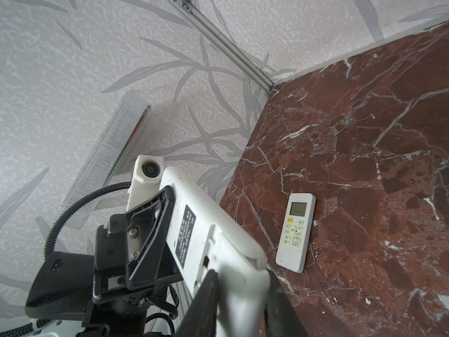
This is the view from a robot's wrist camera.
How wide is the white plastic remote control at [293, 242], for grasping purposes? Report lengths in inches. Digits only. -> 2.1
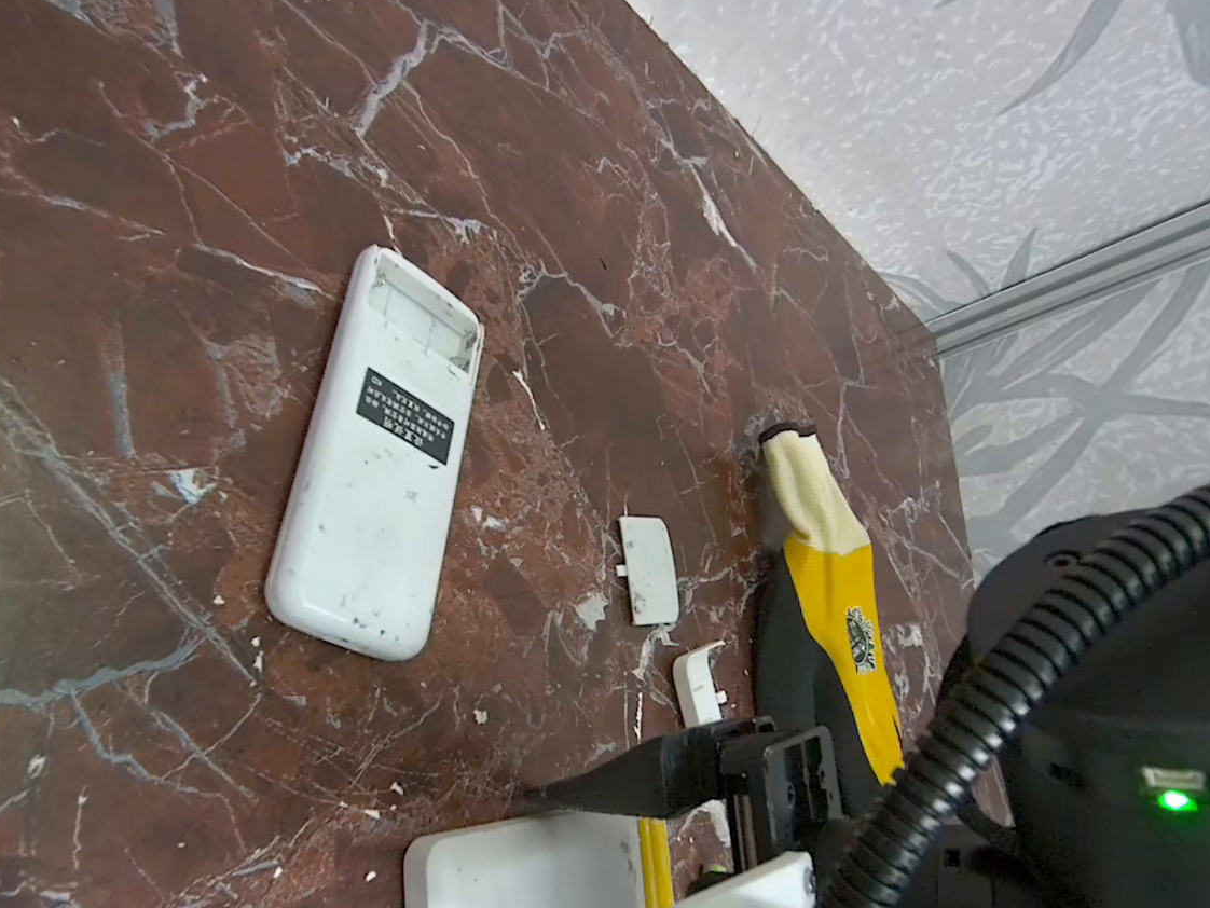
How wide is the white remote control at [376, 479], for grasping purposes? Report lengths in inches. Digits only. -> 2.1
